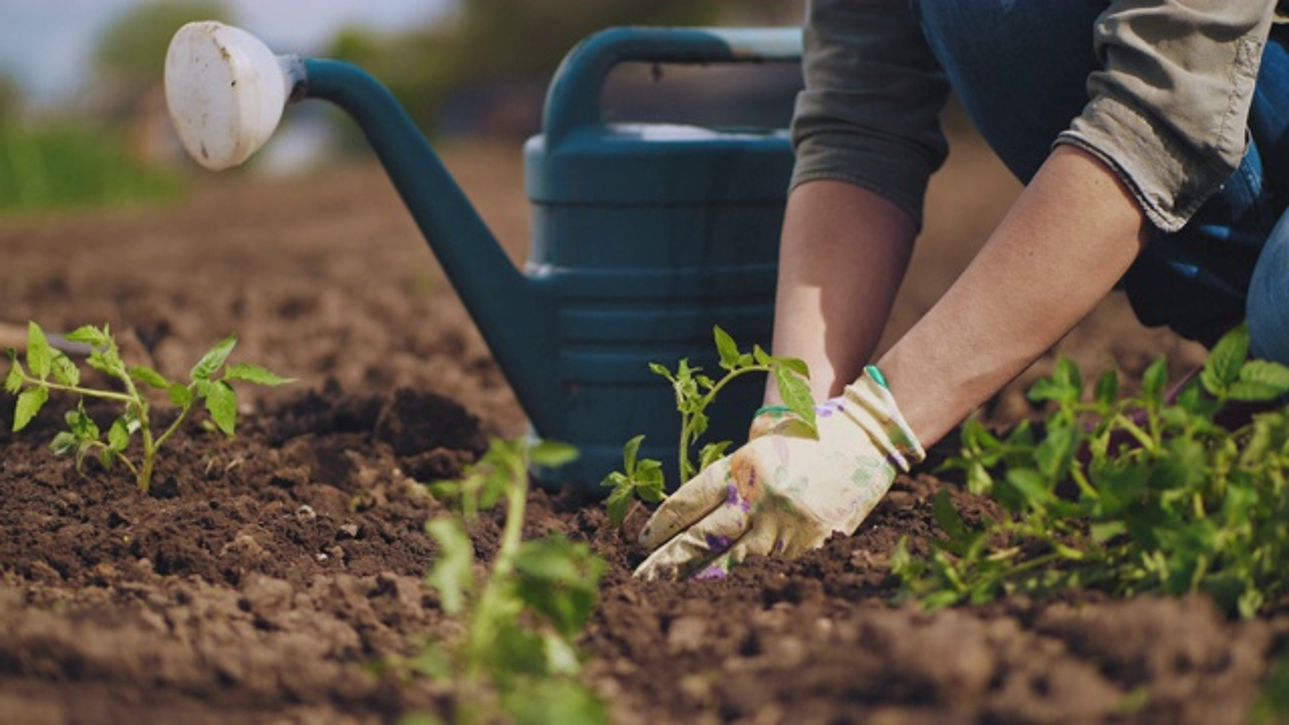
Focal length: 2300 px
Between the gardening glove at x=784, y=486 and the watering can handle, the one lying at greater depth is the watering can handle.
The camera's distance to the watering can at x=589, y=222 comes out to 1.7 m.
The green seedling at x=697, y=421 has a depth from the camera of 1.5 m.
